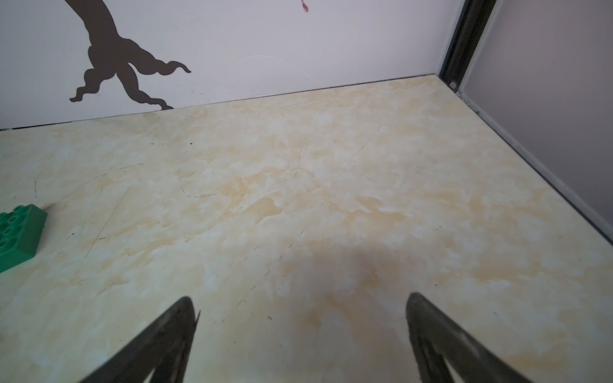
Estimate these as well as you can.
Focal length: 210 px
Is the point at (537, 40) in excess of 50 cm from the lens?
no
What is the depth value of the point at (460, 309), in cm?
Close to 15.8 cm.
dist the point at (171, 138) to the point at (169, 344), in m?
Around 0.334 m.
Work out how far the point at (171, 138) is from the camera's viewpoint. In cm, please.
Close to 34.5 cm.
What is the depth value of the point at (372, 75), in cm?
Estimated at 42.7 cm.
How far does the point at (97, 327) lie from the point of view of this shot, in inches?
6.9 in, roughly.
